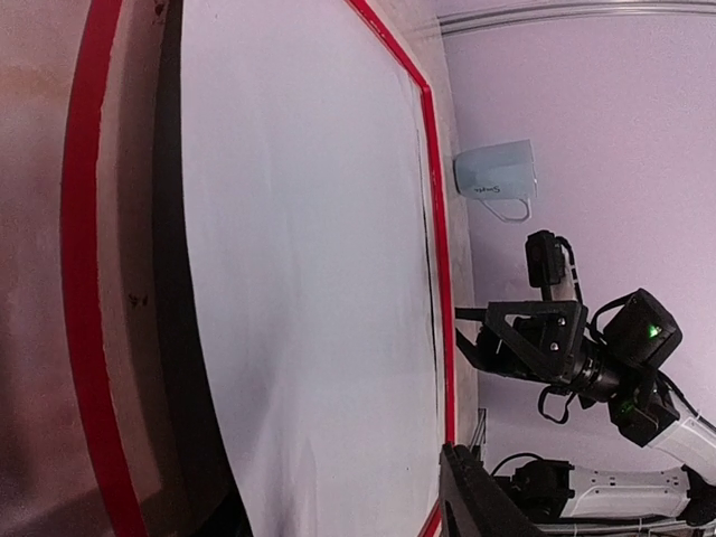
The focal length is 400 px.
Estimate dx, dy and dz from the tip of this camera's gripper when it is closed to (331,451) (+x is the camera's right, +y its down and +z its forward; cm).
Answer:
(-1.4, 3.6, 8.0)

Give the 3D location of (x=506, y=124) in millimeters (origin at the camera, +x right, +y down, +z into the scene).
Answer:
(264, -259, 644)

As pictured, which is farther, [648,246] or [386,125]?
[648,246]

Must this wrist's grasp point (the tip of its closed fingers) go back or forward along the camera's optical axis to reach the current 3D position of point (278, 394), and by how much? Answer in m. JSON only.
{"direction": "forward", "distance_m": 0.046}

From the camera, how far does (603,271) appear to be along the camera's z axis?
0.592 m

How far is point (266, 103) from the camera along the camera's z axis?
0.143 metres

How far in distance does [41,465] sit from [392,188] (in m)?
0.246

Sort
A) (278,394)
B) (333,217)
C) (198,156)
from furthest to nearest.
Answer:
(333,217)
(278,394)
(198,156)

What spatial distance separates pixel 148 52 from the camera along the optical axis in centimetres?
9.6

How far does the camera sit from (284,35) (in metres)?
0.155

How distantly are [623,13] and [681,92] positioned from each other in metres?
0.183

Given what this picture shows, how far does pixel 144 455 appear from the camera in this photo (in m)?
0.090

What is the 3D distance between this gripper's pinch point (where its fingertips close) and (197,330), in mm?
60

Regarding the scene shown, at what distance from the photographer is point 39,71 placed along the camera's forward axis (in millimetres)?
66

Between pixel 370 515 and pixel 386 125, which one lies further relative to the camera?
pixel 386 125

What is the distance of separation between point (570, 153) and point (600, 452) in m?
0.561

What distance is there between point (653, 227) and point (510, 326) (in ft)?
1.531

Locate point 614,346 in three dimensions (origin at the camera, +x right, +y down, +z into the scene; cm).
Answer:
(26.0, 7.8, 33.9)

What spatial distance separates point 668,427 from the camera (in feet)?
1.072

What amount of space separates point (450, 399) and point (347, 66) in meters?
0.315

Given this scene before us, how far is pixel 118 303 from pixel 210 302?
29 millimetres

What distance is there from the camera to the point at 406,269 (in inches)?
11.18

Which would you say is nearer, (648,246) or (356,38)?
(356,38)

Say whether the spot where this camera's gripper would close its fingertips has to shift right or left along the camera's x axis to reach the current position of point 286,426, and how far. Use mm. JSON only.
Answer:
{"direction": "left", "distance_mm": 29}

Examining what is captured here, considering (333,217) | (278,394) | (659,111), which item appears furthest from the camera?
(659,111)

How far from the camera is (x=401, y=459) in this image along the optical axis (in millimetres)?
259

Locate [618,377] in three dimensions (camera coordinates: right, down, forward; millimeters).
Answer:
(271, 113, 342)
